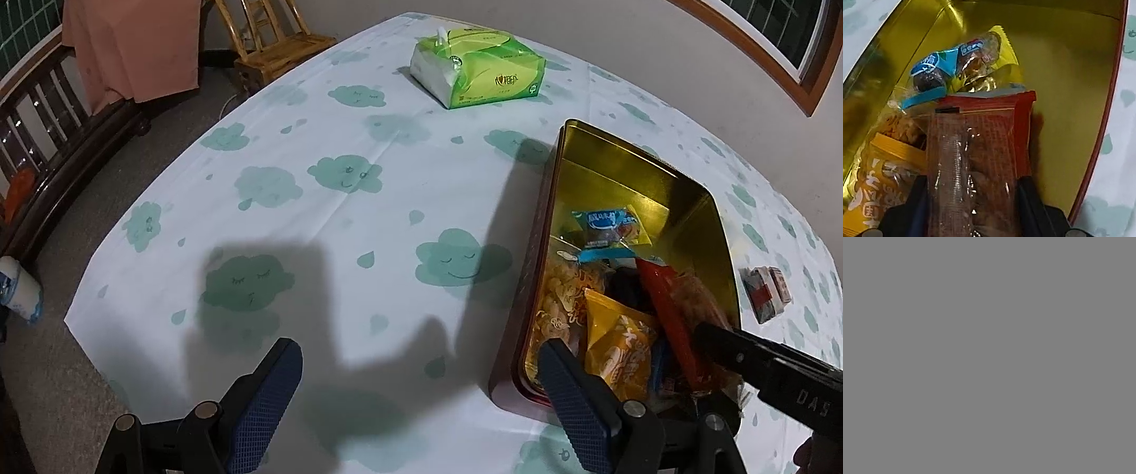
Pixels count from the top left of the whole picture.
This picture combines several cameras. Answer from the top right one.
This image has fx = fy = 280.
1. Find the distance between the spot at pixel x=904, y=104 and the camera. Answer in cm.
~19.3 cm
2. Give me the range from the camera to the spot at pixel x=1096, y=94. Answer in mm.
~180 mm
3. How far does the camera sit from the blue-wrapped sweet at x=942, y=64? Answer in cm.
~18.7 cm
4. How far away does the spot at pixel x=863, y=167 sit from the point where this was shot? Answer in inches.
~6.2 in
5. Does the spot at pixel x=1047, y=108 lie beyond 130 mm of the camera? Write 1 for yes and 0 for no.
1
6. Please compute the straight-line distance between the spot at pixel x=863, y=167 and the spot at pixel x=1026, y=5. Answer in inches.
~7.3 in
